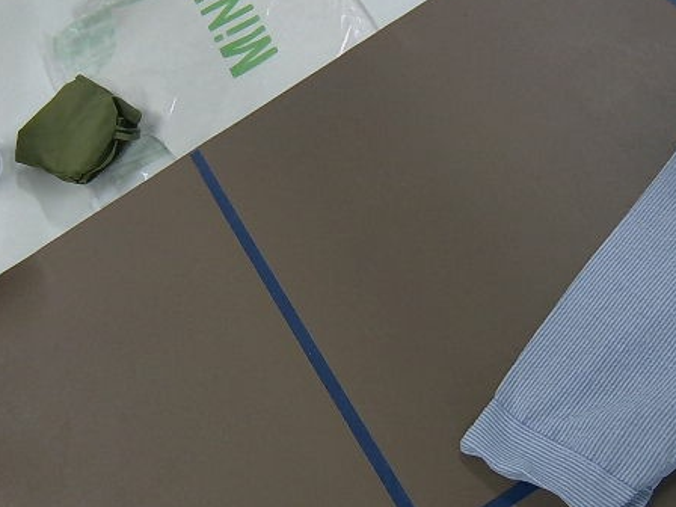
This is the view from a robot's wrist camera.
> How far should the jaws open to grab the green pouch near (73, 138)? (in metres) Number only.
0.107
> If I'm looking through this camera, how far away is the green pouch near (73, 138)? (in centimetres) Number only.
74.3
